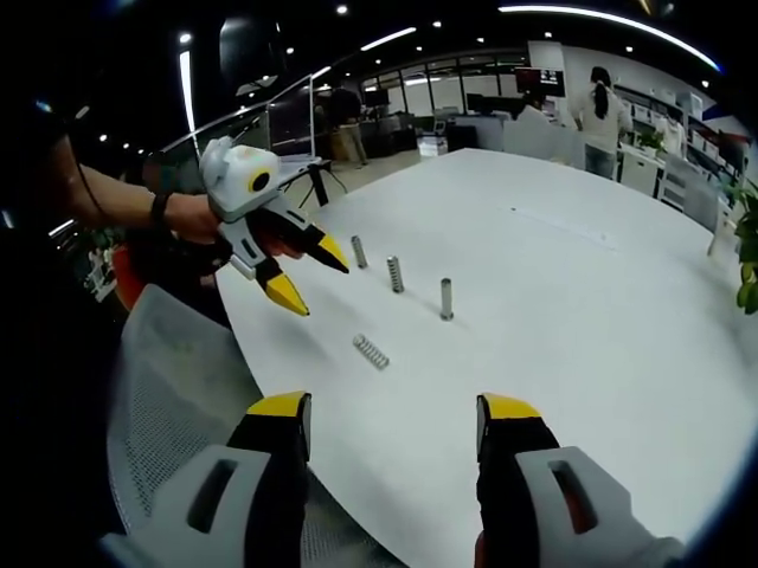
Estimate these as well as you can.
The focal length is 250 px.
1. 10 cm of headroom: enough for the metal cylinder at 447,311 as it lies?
yes
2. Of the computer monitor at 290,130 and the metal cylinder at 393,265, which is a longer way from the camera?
computer monitor
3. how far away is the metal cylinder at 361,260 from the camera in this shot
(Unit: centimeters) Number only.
40.8
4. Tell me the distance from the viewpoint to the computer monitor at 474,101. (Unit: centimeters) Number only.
384.5
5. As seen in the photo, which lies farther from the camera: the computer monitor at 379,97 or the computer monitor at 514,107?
computer monitor at 379,97
